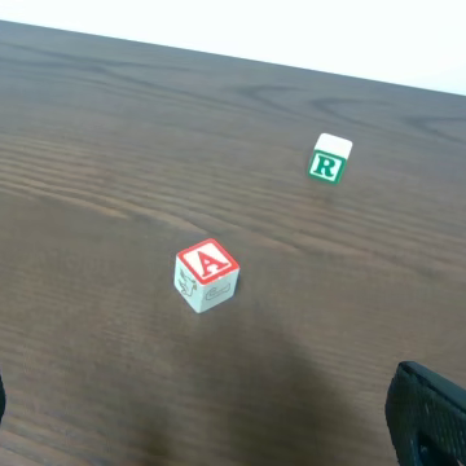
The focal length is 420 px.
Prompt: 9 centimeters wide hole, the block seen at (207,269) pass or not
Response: yes

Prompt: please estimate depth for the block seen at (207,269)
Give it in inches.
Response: roughly 10.2 inches

